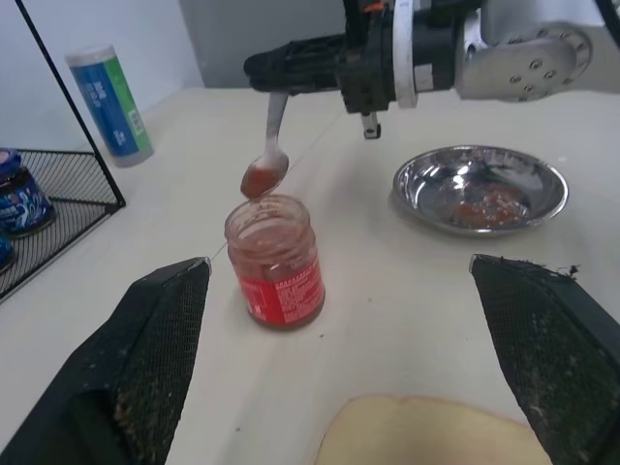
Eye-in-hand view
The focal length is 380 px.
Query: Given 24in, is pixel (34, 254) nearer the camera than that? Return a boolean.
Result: true
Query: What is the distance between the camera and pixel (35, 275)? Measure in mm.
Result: around 359mm
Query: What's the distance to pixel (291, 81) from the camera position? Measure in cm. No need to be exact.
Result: around 25cm
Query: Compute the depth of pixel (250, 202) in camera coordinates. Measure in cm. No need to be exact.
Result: around 25cm
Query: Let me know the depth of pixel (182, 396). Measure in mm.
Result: around 79mm
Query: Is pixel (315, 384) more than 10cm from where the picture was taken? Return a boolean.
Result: true
